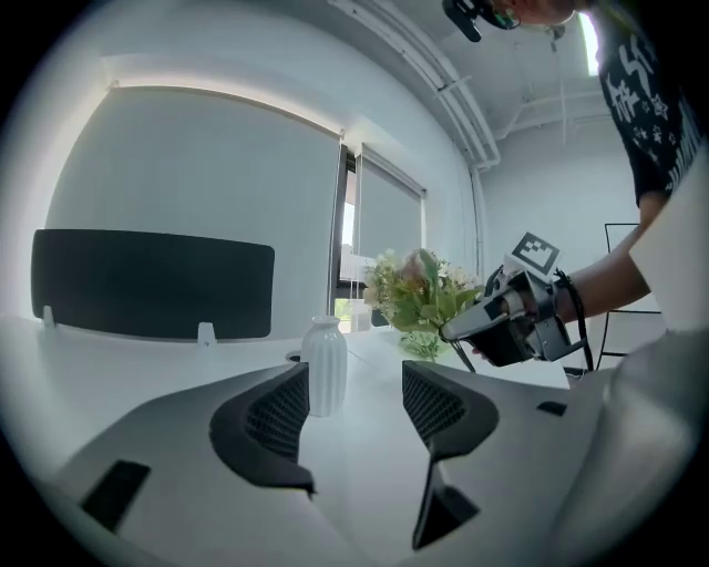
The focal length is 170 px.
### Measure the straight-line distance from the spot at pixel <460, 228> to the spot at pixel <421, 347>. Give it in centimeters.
140.9 centimetres

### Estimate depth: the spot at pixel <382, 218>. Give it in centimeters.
93.8 centimetres

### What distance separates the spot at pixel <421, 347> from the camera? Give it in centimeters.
38.3 centimetres

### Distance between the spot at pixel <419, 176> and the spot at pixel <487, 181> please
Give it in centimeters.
172.2 centimetres

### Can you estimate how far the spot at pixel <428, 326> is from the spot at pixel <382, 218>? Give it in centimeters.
85.1 centimetres

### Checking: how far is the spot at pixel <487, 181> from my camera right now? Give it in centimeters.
178.1 centimetres

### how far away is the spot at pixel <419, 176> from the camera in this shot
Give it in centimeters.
107.0 centimetres

